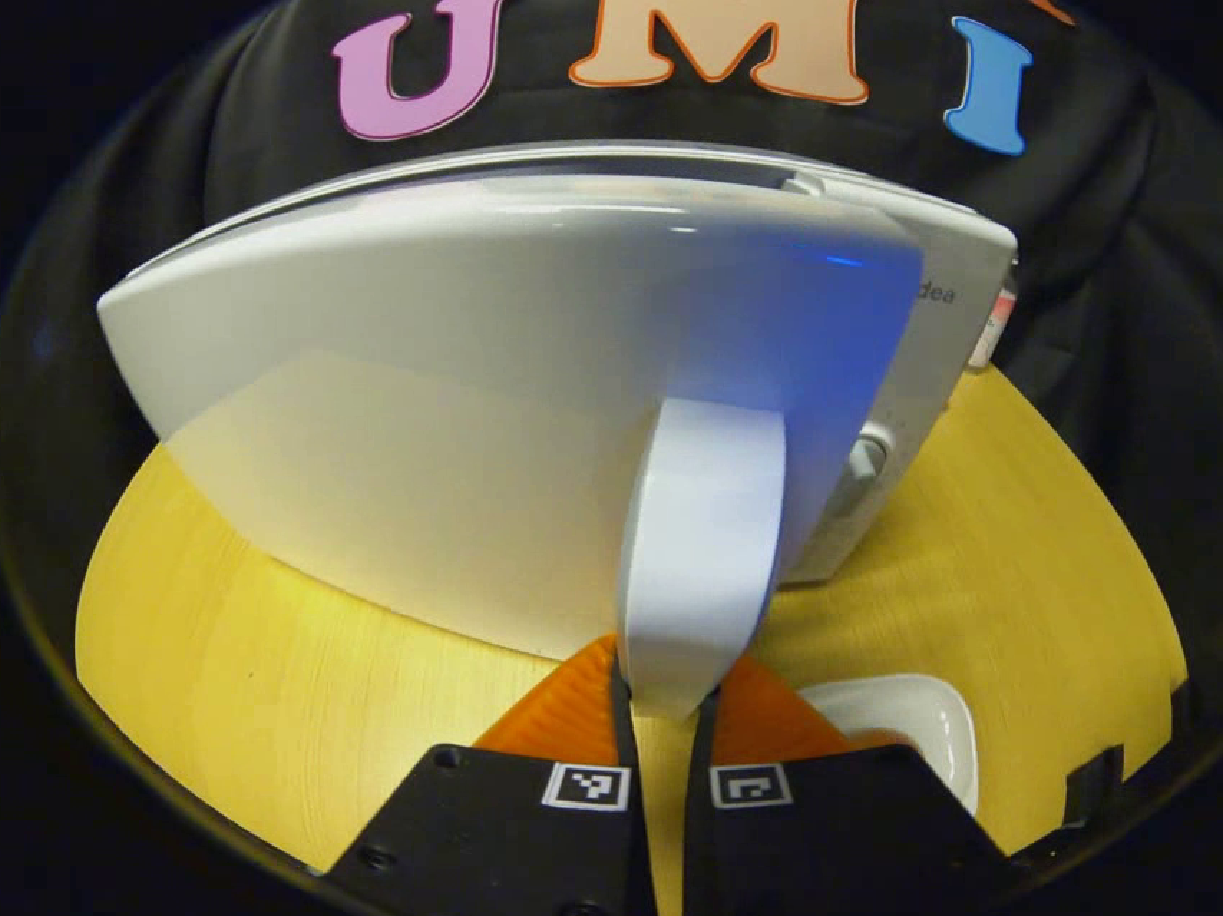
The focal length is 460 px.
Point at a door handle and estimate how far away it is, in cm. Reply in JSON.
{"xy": [704, 556], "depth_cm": 7.6}
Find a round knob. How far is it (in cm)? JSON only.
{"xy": [868, 460], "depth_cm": 15.8}
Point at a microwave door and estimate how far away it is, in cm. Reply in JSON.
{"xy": [496, 356], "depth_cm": 9.1}
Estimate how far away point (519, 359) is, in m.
0.091
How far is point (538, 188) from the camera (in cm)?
7.2
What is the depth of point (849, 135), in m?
0.408
